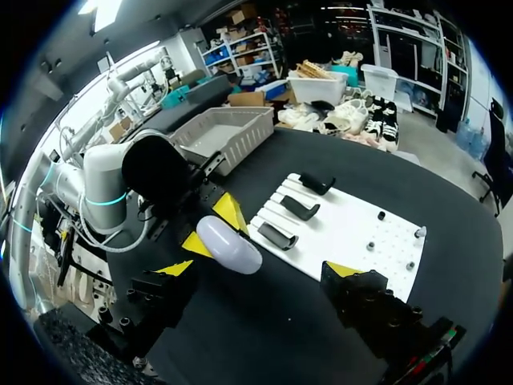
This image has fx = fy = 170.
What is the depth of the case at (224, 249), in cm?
12.1
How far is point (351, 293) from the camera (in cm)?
6.1
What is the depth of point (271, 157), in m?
0.41
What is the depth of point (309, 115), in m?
0.86
